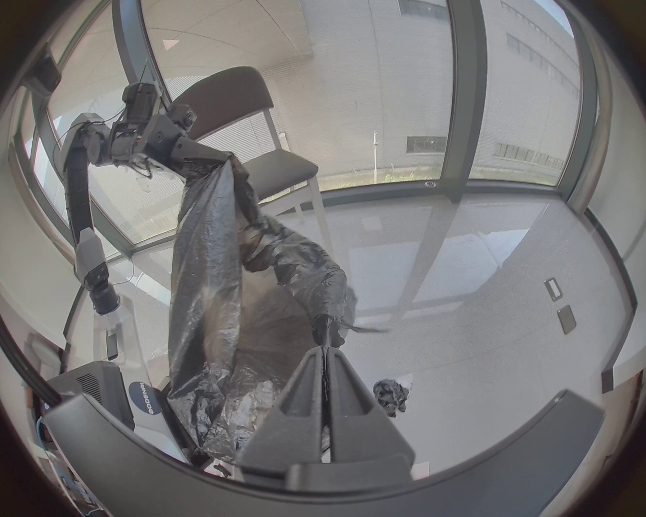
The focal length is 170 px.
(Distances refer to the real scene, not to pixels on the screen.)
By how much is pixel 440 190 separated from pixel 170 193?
1799mm

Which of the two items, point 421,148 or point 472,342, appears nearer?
point 472,342

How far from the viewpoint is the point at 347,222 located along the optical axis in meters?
0.915

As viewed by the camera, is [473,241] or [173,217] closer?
[473,241]

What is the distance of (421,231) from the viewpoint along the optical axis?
778 millimetres

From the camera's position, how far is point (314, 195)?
48.4 centimetres

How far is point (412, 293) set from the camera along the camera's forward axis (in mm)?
607

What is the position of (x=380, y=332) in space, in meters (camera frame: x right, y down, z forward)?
(0.196, 0.249, 0.549)

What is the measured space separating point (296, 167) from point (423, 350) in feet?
2.222

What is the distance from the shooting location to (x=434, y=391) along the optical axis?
0.390 meters

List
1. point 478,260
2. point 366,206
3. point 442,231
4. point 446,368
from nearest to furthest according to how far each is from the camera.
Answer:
point 446,368 → point 478,260 → point 442,231 → point 366,206

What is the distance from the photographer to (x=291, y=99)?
641mm

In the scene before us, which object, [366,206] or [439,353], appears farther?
[366,206]

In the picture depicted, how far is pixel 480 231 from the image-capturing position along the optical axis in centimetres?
70.0

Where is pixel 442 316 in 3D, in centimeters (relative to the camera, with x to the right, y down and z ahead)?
(42.8, 20.1, 52.5)

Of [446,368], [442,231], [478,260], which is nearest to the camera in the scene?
[446,368]

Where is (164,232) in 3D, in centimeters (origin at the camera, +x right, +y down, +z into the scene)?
(-141.5, -23.9, 120.4)

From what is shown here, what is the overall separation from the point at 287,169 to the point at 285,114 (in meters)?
0.541

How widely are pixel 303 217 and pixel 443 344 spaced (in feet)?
2.995

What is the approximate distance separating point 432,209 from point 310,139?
0.772 meters

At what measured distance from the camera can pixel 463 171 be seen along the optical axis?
2.310 ft

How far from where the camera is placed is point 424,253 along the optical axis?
0.699 meters

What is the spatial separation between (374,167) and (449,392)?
1089 millimetres
